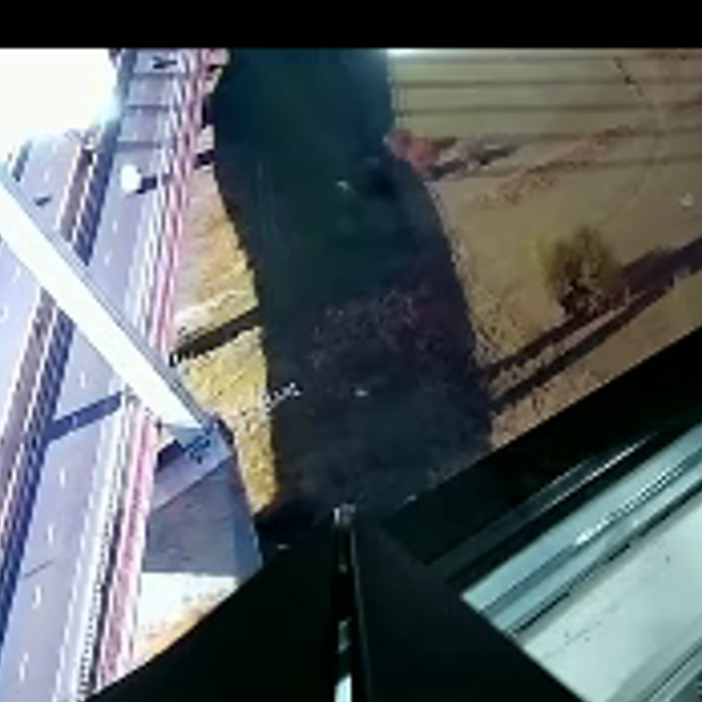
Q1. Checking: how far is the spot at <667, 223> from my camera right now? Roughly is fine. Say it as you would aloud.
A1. sixty-nine centimetres

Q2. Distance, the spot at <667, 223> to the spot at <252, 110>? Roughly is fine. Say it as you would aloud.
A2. thirty-three centimetres

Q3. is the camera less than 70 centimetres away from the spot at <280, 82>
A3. yes

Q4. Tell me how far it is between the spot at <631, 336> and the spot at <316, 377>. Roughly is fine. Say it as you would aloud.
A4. twenty-five centimetres

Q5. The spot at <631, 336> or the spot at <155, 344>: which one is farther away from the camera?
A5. the spot at <631, 336>

